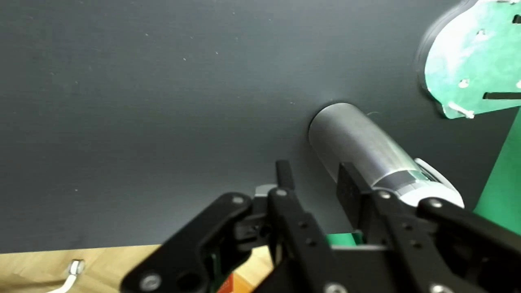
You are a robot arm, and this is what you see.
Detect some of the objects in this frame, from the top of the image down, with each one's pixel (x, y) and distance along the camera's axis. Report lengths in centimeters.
1. green plastic plate: [473, 65], 45.0 cm
2. silver metal cylinder bottle: [340, 132], 39.8 cm

